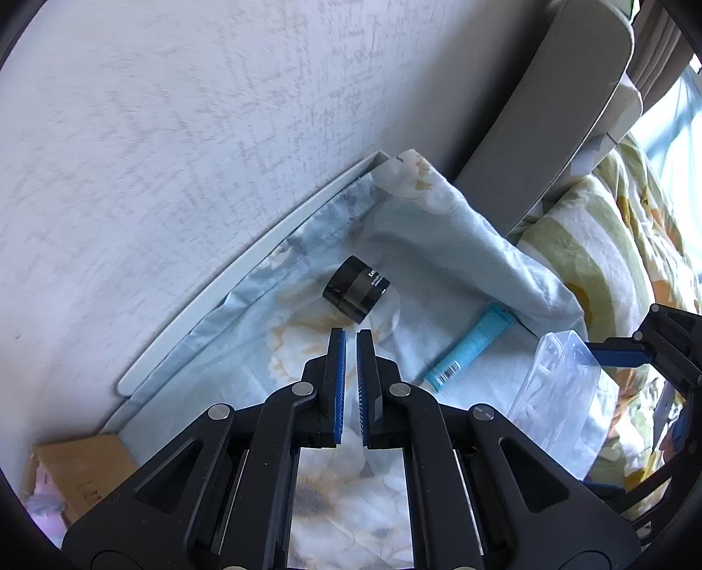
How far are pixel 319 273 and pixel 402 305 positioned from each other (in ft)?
0.19

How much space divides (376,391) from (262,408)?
3.0cm

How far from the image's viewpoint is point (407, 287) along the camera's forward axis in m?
0.17

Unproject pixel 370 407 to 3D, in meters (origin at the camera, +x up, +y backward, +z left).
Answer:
(-0.030, -0.061, -0.005)

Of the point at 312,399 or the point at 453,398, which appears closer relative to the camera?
the point at 312,399

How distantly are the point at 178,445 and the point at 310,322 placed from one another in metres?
0.12

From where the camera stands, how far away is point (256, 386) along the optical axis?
0.467 ft

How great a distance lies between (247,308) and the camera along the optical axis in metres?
0.17

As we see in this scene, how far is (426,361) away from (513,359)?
0.197 ft

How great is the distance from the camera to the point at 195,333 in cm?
16.8

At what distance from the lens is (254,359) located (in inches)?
5.82

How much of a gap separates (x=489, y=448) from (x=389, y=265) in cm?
14.1

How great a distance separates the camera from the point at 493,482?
0.04 m

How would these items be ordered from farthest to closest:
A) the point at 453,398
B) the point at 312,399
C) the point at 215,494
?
1. the point at 453,398
2. the point at 312,399
3. the point at 215,494

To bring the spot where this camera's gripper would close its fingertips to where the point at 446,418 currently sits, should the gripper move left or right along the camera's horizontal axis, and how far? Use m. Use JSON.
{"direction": "right", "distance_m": 0.024}

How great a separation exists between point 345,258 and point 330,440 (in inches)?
5.32

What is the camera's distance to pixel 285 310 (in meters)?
0.16

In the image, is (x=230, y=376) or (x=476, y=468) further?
(x=230, y=376)

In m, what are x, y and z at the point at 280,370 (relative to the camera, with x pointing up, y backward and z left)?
(-0.048, -0.147, 0.040)

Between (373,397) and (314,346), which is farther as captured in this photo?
(314,346)

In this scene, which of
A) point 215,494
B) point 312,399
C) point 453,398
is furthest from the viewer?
point 453,398

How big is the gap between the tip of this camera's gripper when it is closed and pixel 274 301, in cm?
6.2

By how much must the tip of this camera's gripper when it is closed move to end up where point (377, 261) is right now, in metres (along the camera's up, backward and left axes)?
(0.052, -0.047, -0.019)

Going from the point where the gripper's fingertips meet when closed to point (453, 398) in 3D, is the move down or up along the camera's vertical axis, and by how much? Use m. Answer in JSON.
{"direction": "down", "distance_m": 0.031}

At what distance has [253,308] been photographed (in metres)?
0.16

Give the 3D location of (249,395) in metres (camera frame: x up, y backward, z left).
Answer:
(-0.063, -0.140, 0.058)

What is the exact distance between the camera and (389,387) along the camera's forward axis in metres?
0.07
